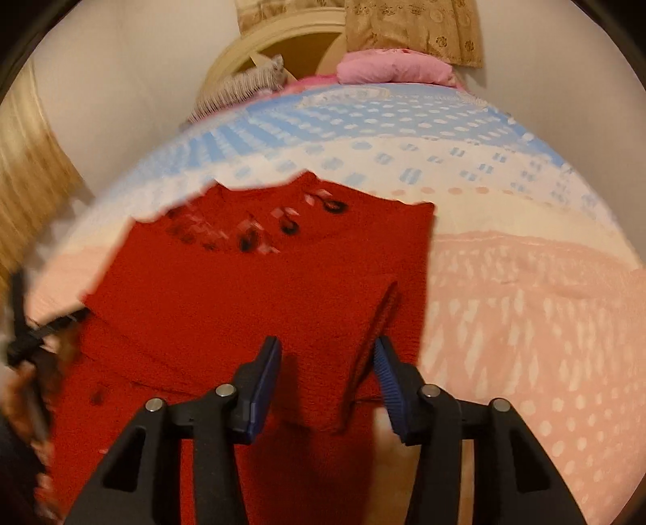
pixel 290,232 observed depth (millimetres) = 222
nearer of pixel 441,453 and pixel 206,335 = pixel 441,453
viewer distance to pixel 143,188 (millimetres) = 453
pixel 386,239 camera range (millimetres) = 191
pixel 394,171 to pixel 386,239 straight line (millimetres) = 129
